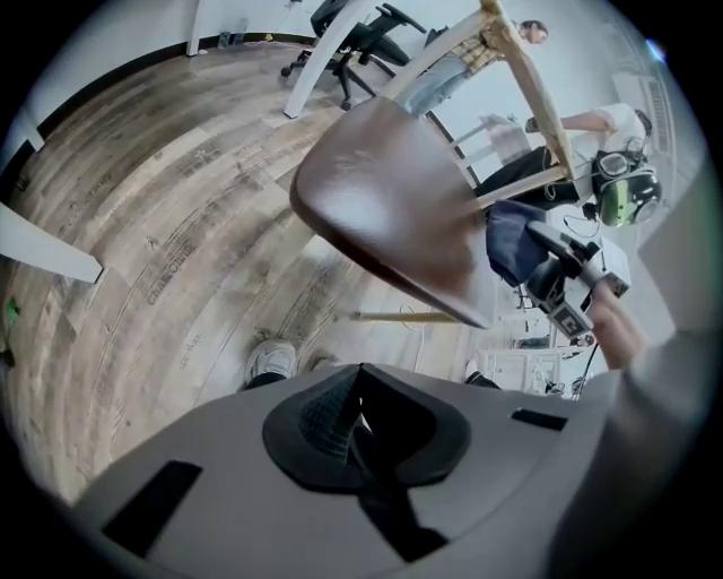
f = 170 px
the seat near [389, 208] camera range (inches)	6
pixel [231, 154] z-depth (inches)	16
direct distance pixel [290, 347]–the seat near [389, 208] (inches)	17
pixel [322, 256] depth (inches)	22
direct distance pixel [510, 362]–pixel [231, 154] (inches)	129
farther from camera (pixel [290, 347] vs pixel [268, 364])	pixel [290, 347]
pixel [268, 364] / pixel [234, 295] distance (inches)	8
